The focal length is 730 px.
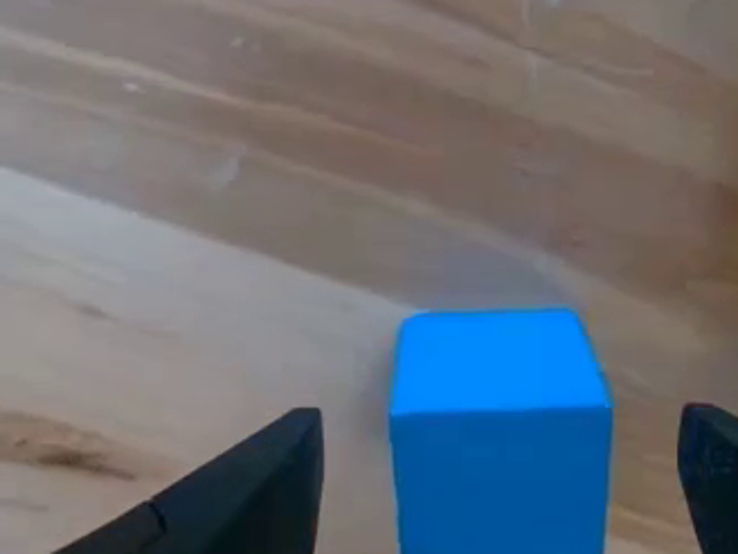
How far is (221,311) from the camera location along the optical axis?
0.128 m

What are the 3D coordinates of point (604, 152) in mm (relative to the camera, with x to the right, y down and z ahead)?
(37, -19, 111)

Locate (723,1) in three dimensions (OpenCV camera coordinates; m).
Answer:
(0.051, -0.040, 0.102)

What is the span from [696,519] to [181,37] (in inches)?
3.98

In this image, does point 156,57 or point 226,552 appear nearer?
point 226,552

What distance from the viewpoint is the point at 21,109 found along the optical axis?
119 millimetres

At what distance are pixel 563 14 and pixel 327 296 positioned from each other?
5.8 centimetres

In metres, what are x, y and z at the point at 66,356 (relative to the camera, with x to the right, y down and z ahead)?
(-0.053, 0.014, 0.134)

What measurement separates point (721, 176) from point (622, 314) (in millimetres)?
27

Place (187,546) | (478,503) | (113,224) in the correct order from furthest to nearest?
1. (113,224)
2. (478,503)
3. (187,546)

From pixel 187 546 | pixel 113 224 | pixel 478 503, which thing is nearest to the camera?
pixel 187 546

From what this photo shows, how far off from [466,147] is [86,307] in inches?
2.78

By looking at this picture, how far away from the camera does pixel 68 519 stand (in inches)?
5.82

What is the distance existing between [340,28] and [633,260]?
5.9cm

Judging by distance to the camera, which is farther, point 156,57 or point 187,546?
point 156,57

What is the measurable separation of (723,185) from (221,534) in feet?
0.296

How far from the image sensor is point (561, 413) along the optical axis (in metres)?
0.095

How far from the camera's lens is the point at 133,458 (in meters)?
0.141

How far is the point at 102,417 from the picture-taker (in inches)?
5.45

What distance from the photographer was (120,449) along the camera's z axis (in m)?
0.141

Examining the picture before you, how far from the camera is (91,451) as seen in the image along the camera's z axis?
14.1 cm

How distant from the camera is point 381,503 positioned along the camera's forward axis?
13.9 centimetres

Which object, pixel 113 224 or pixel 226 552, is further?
pixel 113 224
